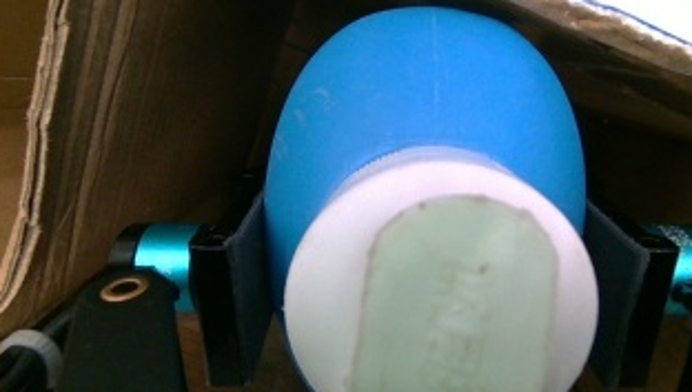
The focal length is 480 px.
Measured from the camera, the closer of pixel (x=240, y=60) and pixel (x=67, y=162) is pixel (x=67, y=162).
From where the picture was taken, pixel (x=94, y=52) is about 9.0cm away.
The estimated depth of pixel (x=174, y=193) from the camera is 15.8cm.
The image puts pixel (x=240, y=339) at a depth of 8.2cm.
